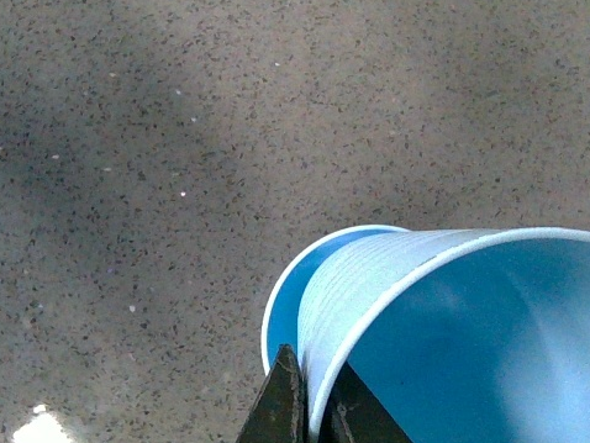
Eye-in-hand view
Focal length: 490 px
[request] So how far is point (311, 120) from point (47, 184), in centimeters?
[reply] 13.4
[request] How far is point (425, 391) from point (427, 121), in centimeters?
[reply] 15.2
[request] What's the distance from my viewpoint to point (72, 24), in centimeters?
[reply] 24.3
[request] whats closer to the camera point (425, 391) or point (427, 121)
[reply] point (425, 391)
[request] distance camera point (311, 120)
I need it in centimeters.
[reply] 25.3
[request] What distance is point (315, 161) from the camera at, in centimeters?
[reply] 25.0
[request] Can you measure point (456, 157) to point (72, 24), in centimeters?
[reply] 20.6
